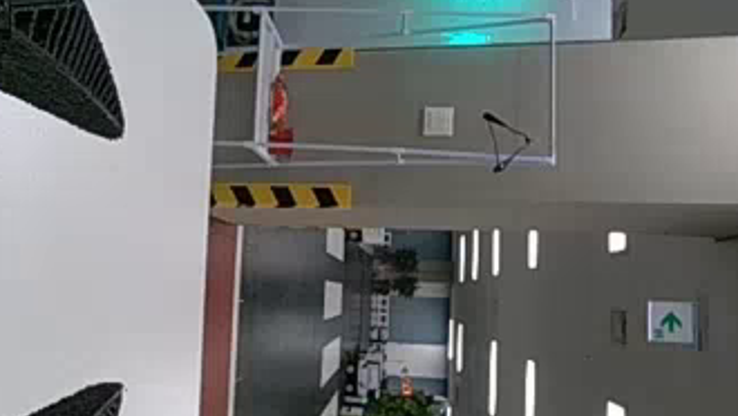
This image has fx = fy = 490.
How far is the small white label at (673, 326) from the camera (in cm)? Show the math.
Actual span ≈ 22.5 cm
Edges: (673, 303), (673, 343)
Span in the image = 343 − 303 = 40 px
Depth = focal length × actual span ÷ span in the image = 490 × 22.5 ÷ 40 = 275.6 cm
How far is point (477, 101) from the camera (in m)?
2.060
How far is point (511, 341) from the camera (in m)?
7.308
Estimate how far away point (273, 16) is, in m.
2.264
